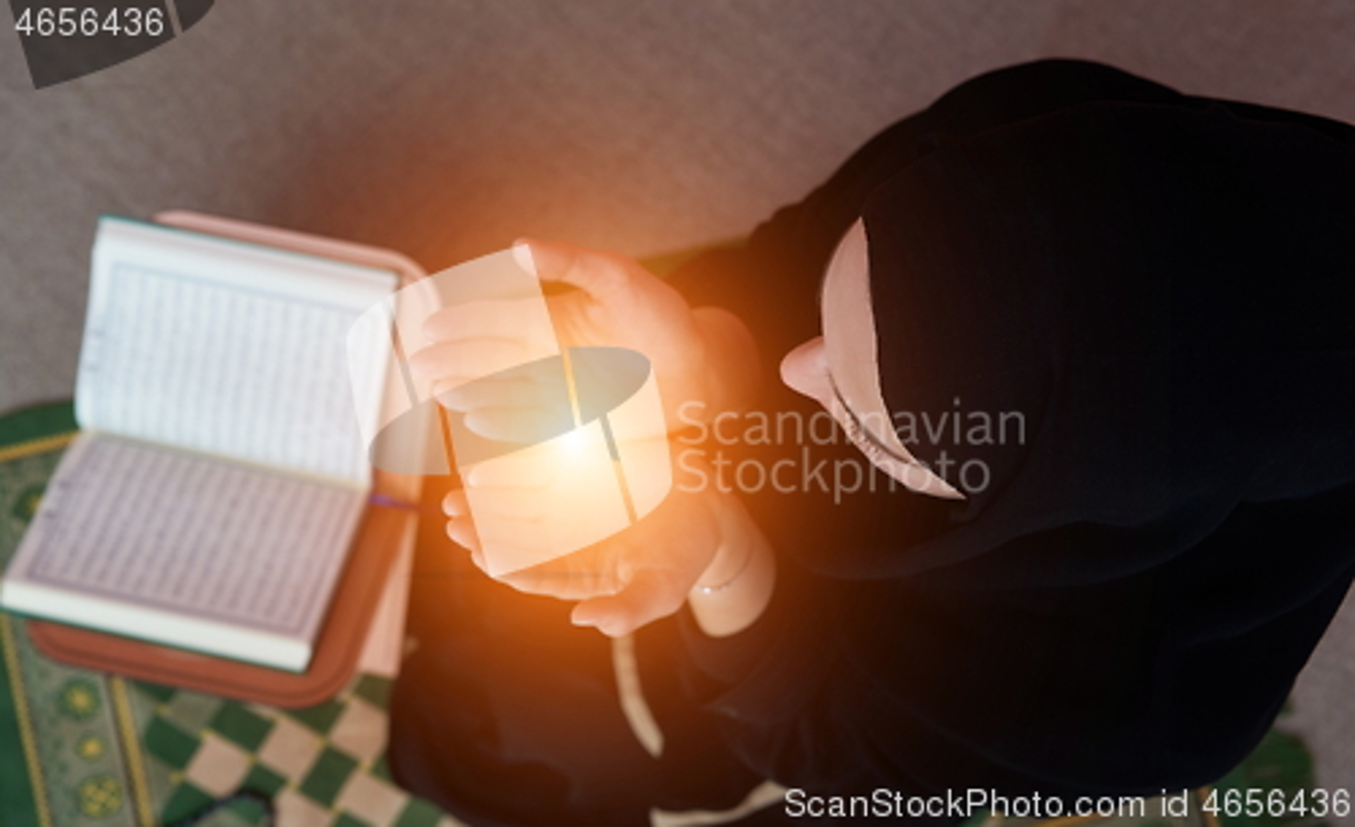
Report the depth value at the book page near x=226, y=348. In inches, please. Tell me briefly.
Measured from the camera, the book page near x=226, y=348 is 23.4 inches away.
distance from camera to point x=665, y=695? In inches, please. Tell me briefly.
Measured from the camera, point x=665, y=695 is 25.0 inches away.
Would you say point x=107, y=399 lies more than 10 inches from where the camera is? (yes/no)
Yes
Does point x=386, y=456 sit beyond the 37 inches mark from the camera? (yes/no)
No
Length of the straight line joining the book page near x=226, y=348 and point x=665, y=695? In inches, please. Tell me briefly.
The straight-line distance between the book page near x=226, y=348 and point x=665, y=695 is 14.6 inches.
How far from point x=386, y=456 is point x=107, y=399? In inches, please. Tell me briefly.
The estimated distance from point x=386, y=456 to point x=107, y=399 is 7.0 inches.
